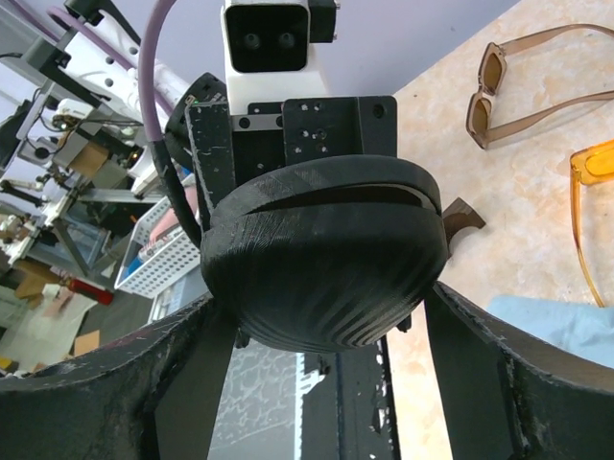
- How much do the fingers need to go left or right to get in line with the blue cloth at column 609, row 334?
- Right 208 mm
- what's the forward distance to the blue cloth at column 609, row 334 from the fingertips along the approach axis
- 62 mm
